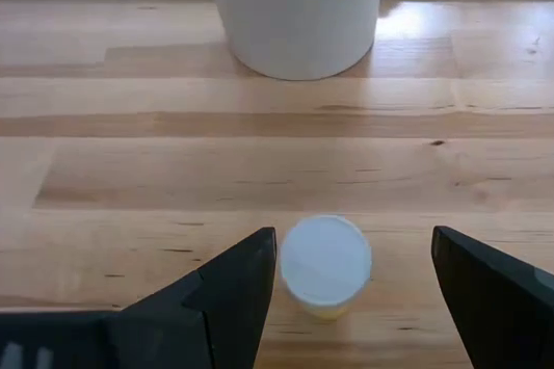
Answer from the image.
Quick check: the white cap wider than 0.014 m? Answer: yes
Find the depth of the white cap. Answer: approx. 0.099 m
